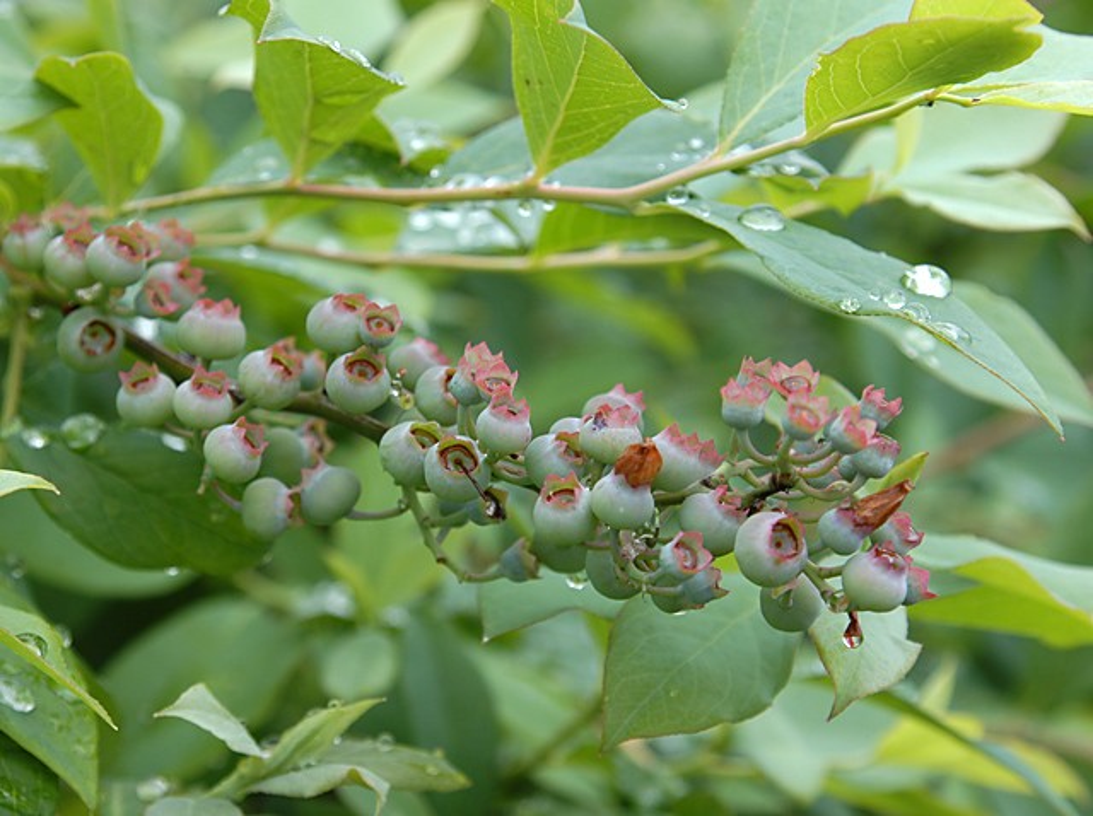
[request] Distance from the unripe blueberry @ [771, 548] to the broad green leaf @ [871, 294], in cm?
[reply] 4.7 cm
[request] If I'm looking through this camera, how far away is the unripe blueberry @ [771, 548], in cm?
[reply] 27.3 cm
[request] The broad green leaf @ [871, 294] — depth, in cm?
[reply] 30.1 cm
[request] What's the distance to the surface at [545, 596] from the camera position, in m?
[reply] 0.335 m
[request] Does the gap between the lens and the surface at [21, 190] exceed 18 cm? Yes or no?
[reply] yes
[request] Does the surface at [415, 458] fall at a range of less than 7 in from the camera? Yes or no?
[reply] no
